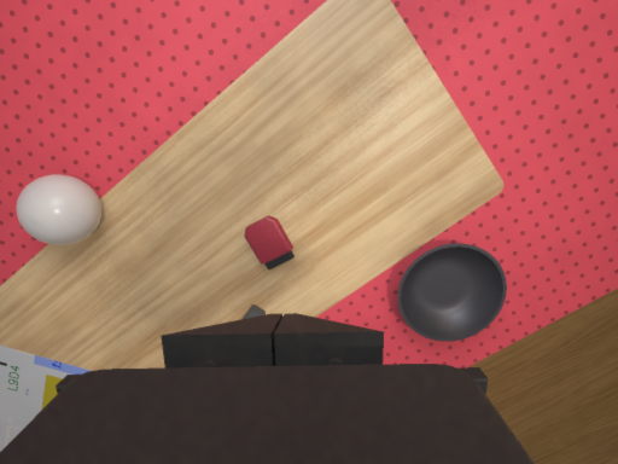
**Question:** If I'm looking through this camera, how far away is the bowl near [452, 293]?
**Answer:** 13.2 inches

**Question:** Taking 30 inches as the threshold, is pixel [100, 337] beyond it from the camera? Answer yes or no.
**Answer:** no

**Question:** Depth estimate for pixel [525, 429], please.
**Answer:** 53.0 inches

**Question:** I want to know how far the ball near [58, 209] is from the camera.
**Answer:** 10.5 inches

